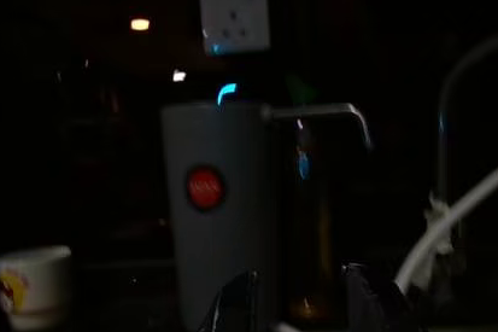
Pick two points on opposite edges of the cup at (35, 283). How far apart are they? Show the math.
Real size ≈ 9.8 cm
Opposite edges: (32, 249), (39, 328)
Size in pixels = √((39 − 32)² + (328 − 249)²) = 79 px
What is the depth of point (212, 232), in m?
0.500
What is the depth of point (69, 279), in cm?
59.2
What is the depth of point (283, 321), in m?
0.578
